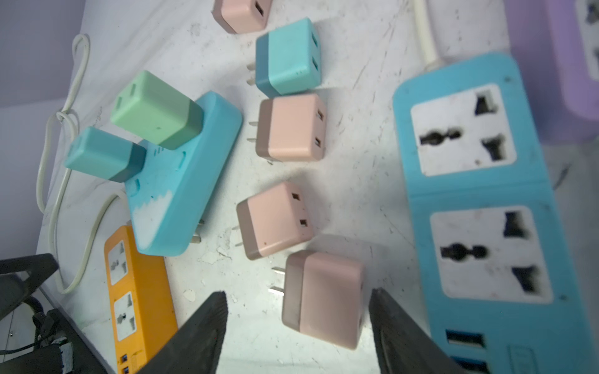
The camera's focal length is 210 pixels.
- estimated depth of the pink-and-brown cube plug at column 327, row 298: 12 cm
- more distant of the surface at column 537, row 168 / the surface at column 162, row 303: the surface at column 162, row 303
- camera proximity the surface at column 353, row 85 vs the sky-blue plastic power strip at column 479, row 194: the sky-blue plastic power strip at column 479, row 194
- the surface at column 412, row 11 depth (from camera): 14 cm
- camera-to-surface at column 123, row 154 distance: 19 cm
